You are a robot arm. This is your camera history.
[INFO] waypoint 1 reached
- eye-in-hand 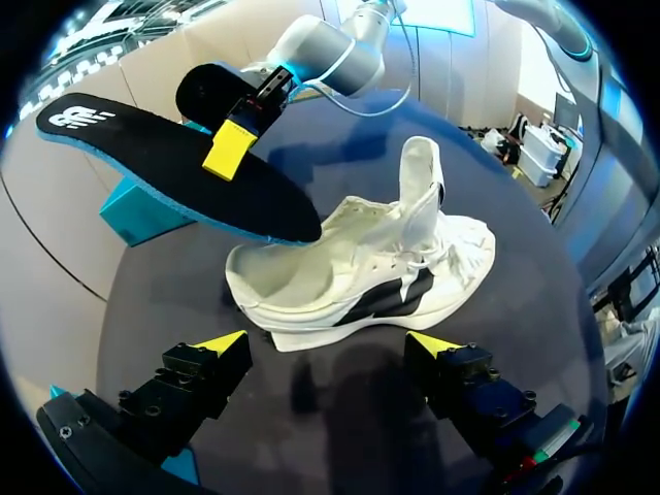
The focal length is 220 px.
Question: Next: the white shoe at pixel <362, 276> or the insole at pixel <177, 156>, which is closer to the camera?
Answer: insole

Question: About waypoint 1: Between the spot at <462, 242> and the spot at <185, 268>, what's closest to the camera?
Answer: spot at <462, 242>

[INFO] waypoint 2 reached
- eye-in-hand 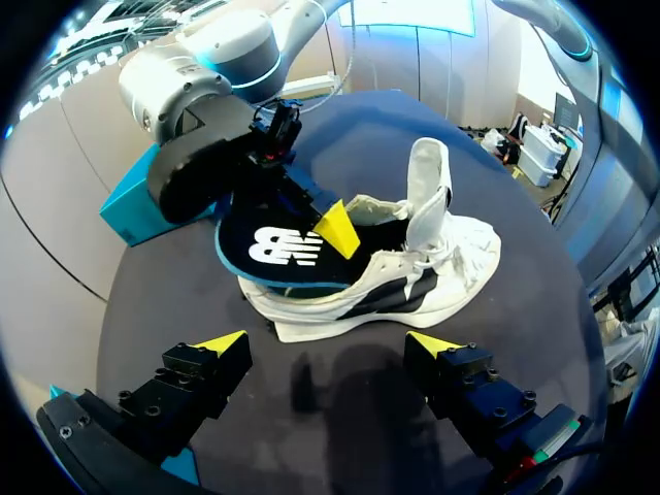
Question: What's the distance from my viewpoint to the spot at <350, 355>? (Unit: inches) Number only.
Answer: 8.3

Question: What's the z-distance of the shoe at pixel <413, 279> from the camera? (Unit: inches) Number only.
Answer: 6.7

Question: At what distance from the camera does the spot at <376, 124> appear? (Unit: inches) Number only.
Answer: 20.2

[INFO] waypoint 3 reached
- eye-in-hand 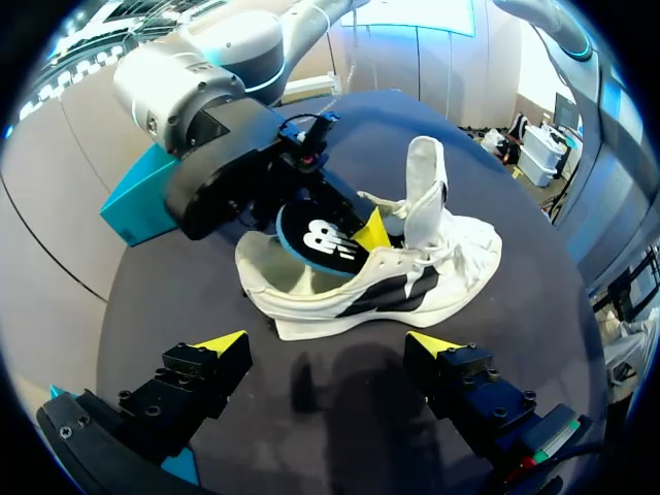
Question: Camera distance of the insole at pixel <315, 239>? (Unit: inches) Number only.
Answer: 6.5

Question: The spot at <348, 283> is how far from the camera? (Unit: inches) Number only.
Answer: 6.0

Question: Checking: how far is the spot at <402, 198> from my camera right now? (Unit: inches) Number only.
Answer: 12.9

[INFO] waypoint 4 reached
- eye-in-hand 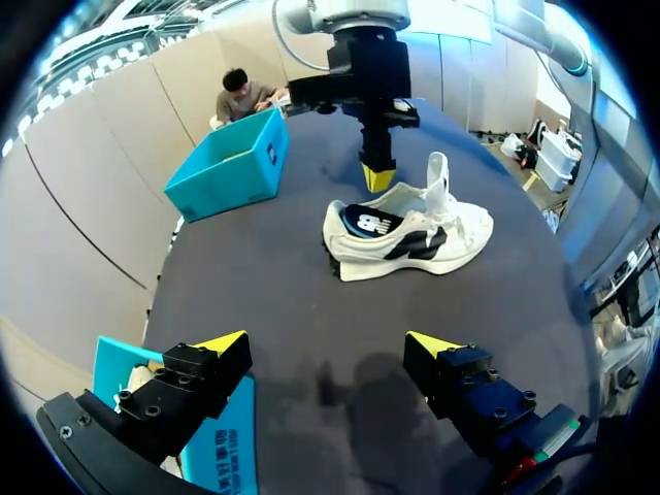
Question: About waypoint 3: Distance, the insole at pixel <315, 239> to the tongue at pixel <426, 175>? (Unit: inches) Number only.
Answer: 3.8

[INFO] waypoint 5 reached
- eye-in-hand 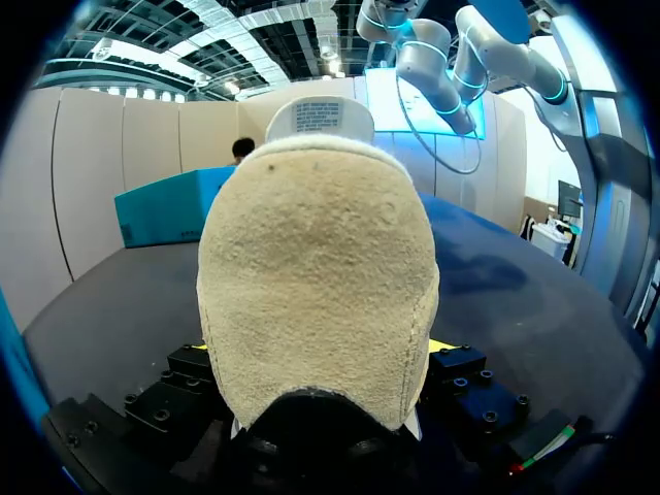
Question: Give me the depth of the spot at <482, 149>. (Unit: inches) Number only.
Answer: 65.6

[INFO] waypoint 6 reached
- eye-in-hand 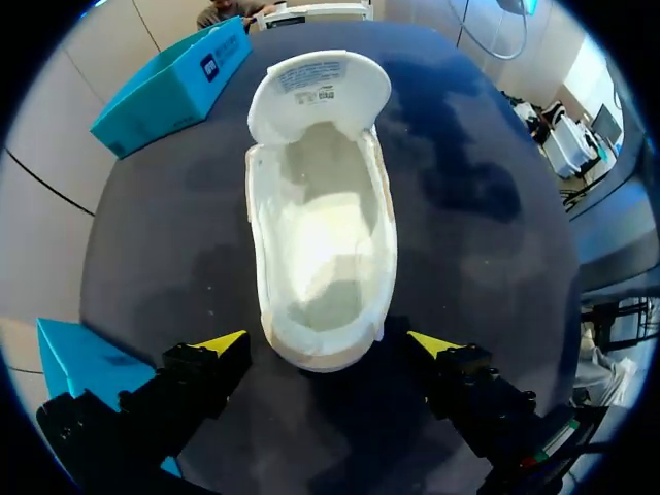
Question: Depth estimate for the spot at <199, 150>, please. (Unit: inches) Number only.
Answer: 10.8

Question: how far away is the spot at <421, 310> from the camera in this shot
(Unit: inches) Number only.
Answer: 7.5

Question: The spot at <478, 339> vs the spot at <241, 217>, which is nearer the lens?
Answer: spot at <478, 339>

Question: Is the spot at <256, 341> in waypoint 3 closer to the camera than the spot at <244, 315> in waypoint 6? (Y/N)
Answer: N

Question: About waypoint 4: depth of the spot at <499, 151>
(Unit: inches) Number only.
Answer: 65.4

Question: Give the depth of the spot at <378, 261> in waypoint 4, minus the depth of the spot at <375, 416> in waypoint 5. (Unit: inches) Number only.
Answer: 10.5

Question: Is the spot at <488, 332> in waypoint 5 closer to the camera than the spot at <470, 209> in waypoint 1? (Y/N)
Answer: Y

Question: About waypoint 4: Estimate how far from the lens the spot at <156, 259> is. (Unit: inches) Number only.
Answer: 57.6

